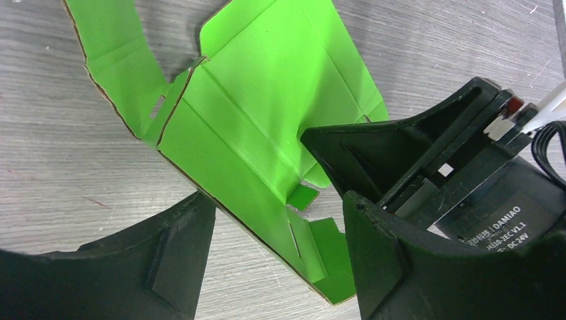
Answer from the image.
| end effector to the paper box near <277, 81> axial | 92 mm |
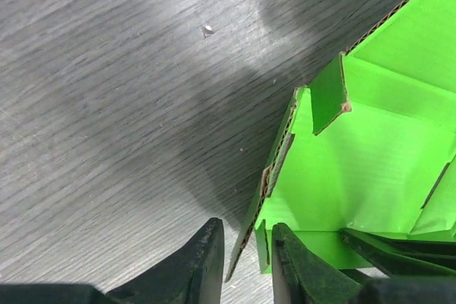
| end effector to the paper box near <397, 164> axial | 54 mm |
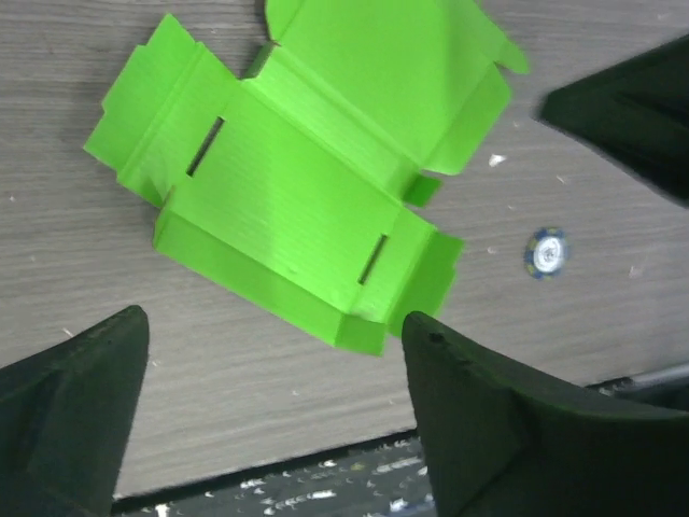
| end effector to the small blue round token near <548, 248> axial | 145 mm |
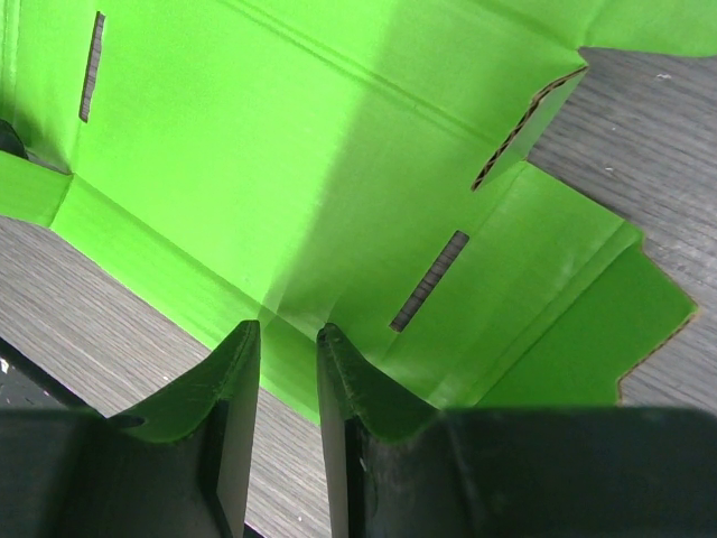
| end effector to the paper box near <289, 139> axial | 30 mm |
